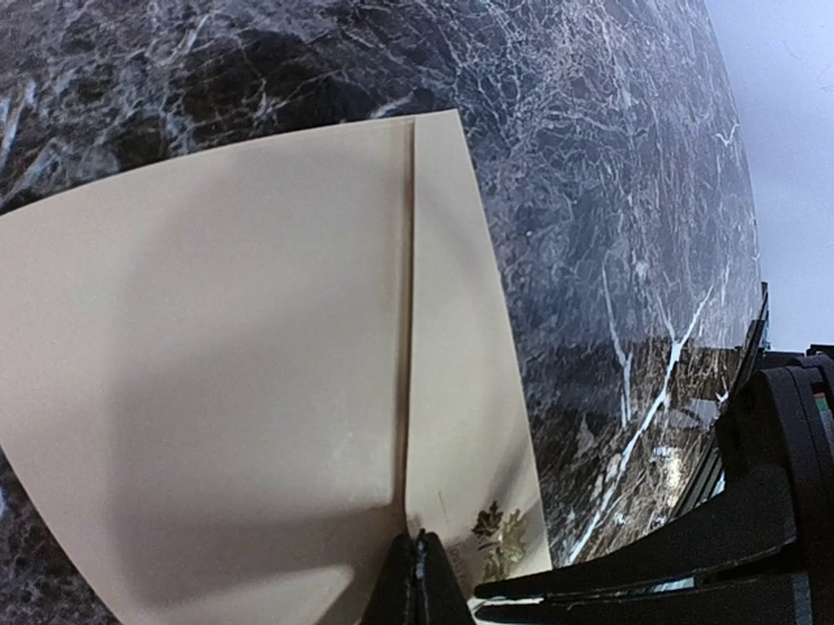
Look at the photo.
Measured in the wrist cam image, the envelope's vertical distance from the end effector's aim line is 2 inches up.
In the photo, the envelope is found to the left of the gripper.
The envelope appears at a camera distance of 3 inches.
